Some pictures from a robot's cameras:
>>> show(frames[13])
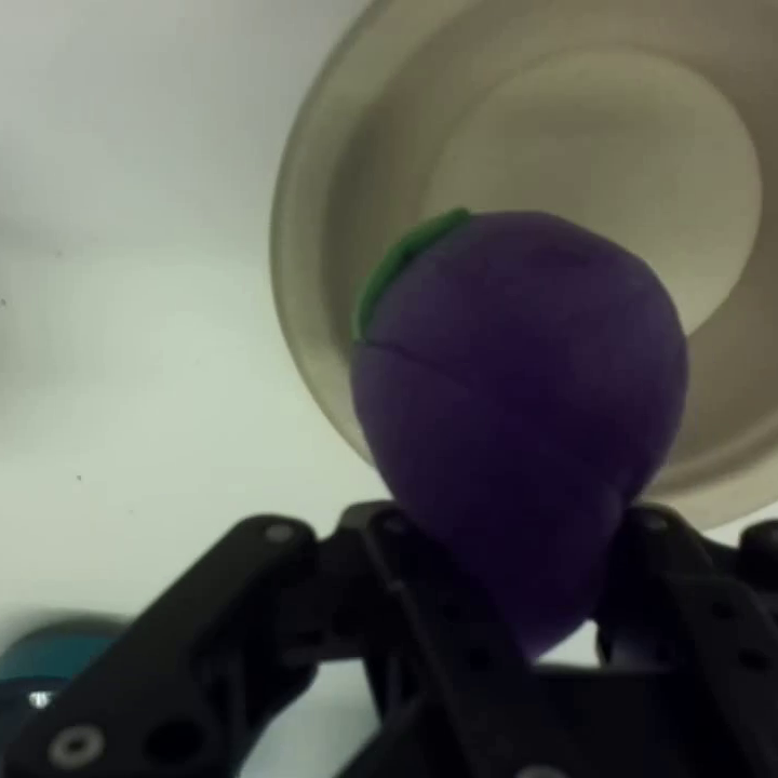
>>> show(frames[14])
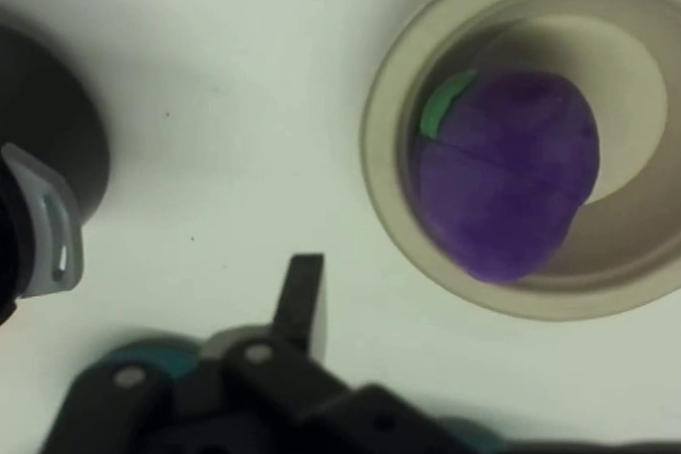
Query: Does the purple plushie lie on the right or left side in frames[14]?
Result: right
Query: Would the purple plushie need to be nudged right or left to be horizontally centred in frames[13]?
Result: left
